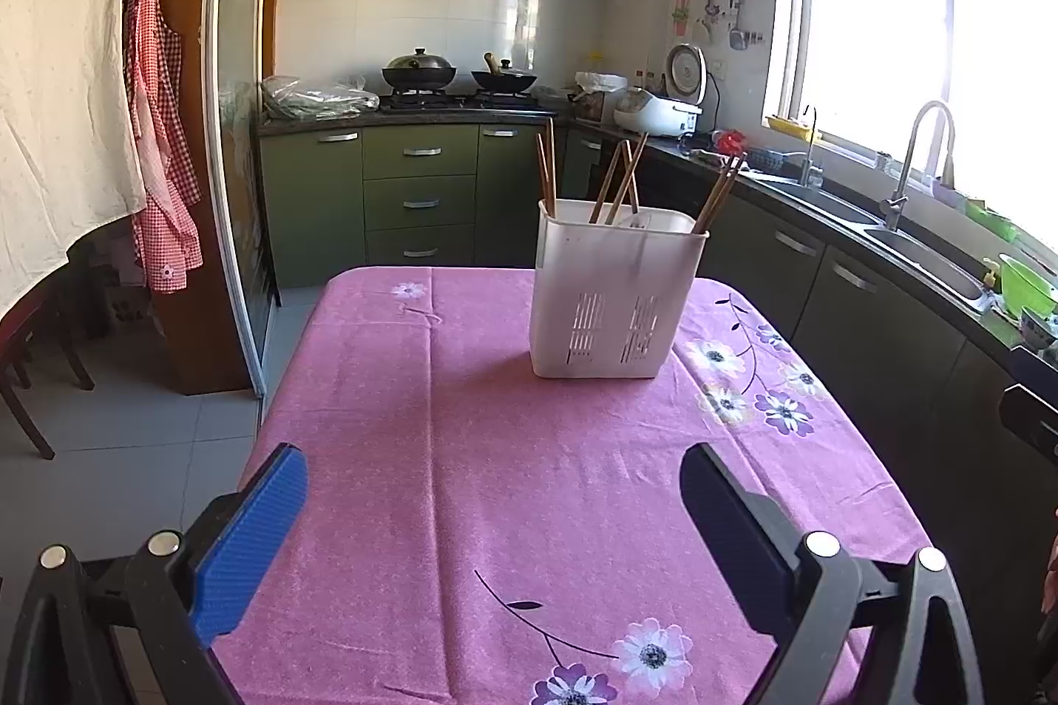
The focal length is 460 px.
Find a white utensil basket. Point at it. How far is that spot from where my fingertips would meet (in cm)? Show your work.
Where the fingertips would meet: pixel (491, 441), depth ≈ 13.1 cm
White utensil basket: pixel (609, 287), depth ≈ 37.7 cm
Forward = object depth - fingertip depth = 37.7 - 13.1 = 24.6 cm
Right of the fingertips ≈ 9.9 cm
Down from the fingertips ≈ -6.5 cm
Distance = sqrt(forward^2 + right^2 + down^2) = sqrt(24.6^2 + 9.9^2 + (-6.5)^2) = 27.3 cm
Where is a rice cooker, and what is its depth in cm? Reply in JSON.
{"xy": [642, 110], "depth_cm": 147.5}
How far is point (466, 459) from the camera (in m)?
0.341
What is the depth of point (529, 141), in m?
1.809
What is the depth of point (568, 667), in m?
0.203
